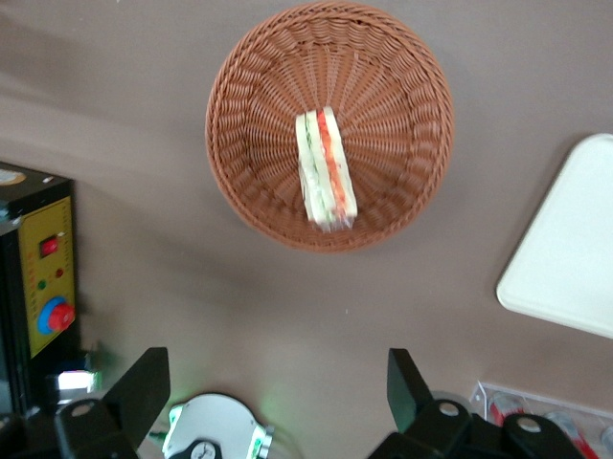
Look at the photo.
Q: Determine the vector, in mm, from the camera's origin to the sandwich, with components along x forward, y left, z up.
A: 415, -20, 70
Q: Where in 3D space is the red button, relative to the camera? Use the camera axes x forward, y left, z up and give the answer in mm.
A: 561, 376, -127
